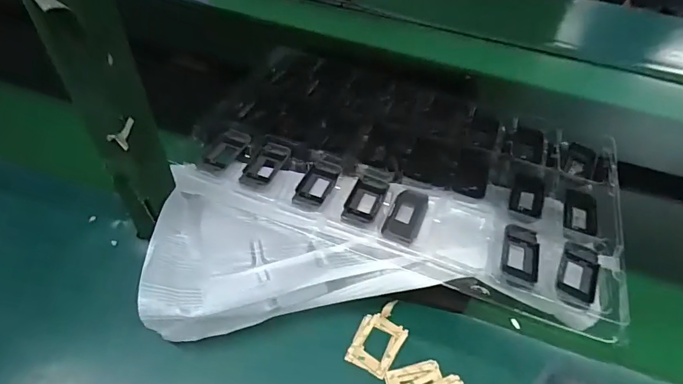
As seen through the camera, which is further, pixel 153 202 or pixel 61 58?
pixel 153 202

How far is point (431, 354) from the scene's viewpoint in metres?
0.431

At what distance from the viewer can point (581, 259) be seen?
0.450 metres

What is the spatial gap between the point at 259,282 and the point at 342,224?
0.352ft

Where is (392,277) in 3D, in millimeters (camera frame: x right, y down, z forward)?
(51, 86, 432)

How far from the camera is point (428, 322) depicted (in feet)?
1.461

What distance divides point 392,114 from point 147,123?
1.039ft

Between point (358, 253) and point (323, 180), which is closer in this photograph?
point (358, 253)

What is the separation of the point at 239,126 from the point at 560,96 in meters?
0.571

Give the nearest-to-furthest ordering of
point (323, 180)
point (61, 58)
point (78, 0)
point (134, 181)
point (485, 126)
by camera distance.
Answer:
point (78, 0), point (61, 58), point (134, 181), point (323, 180), point (485, 126)

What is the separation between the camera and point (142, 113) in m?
0.383

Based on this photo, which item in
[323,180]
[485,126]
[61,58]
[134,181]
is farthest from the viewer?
[485,126]

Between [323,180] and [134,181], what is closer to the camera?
[134,181]

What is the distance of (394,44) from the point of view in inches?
41.51

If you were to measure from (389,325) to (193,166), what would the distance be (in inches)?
11.10

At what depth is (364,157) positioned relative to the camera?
53.2 cm

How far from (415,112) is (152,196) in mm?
350

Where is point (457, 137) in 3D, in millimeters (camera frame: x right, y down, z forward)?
(150, -71, 555)

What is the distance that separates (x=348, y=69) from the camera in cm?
66.0

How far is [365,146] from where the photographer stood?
21.38 inches

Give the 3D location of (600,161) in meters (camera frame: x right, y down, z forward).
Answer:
(0.335, -0.039, 0.553)

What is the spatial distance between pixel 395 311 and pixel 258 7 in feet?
2.395

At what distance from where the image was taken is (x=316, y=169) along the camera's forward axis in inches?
20.08
